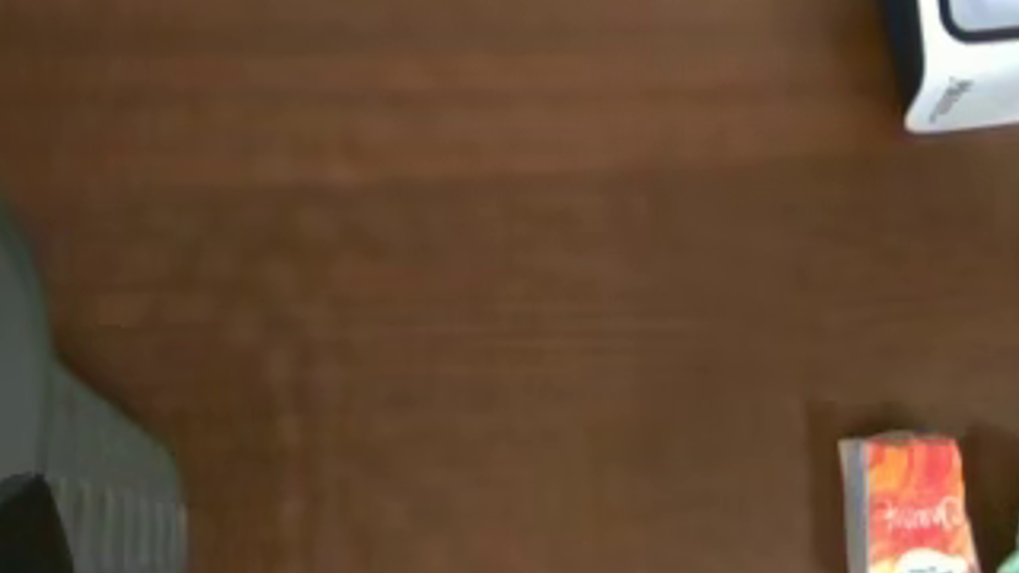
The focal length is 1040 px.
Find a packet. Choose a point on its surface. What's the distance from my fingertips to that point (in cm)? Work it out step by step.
Where the fingertips would meet: at (570, 526), depth ≈ 9.5 cm
Packet: at (912, 558), depth ≈ 45.9 cm
Forward = object depth − fingertip depth = 45.9 − 9.5 = 36.4 cm
Right of the fingertips ≈ 14.9 cm
Down from the fingertips ≈ 14.4 cm
Straight-line distance = √(forward² + right² + down²) = √(36.4² + 14.9² + 14.4²) = 41.9 cm
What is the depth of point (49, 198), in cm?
52.5
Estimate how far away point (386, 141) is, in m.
0.55
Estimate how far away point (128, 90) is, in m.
0.55
